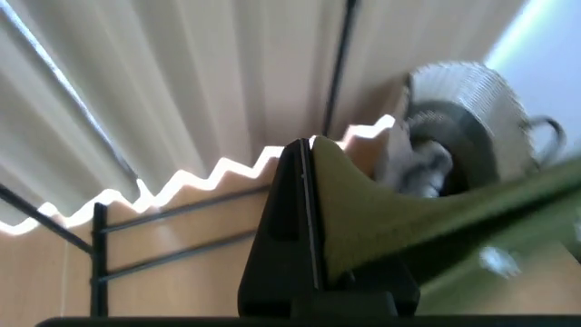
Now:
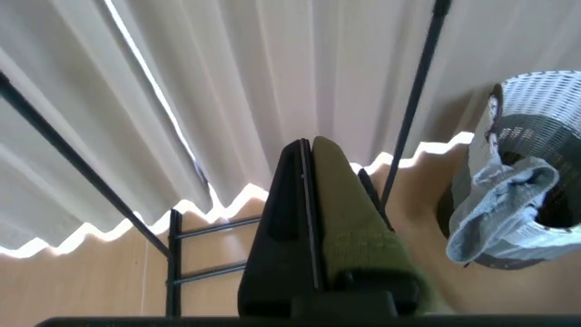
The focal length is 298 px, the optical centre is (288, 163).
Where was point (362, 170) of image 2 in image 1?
hidden
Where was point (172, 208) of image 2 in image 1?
[94, 199]
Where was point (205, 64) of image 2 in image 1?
[116, 45]
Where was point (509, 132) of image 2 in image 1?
[424, 117]
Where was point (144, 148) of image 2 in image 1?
[53, 137]
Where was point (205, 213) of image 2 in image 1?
[132, 202]
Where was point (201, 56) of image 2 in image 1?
[110, 36]
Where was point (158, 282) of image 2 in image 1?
[80, 281]
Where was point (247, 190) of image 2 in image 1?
[178, 177]
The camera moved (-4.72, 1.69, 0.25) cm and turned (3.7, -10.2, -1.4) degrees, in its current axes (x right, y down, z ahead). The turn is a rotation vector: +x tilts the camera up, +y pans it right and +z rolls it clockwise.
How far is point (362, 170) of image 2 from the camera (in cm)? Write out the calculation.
Match in image 1: hidden, so can't triangulate
Depth ~ 116.1 cm
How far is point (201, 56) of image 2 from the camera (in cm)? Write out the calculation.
Match in image 1: (110, 36)
Lens distortion: small
Corrected for the turn = (110, 36) rotated by (-3.7, 10.2, 1.4) degrees = (181, 64)
Shift in x = 181 - 201 = -20 px
Pixels from centre = 181 - 288 = -107 px
Depth = (focal length * move right - pixels from centre * move ahead) / shift = (298 * (-4.72) - (-107) * 0.25) / (-20) = (-1406.56 - (-26.75)) / (-20) = -1379.81 / (-20) = 69.0 cm
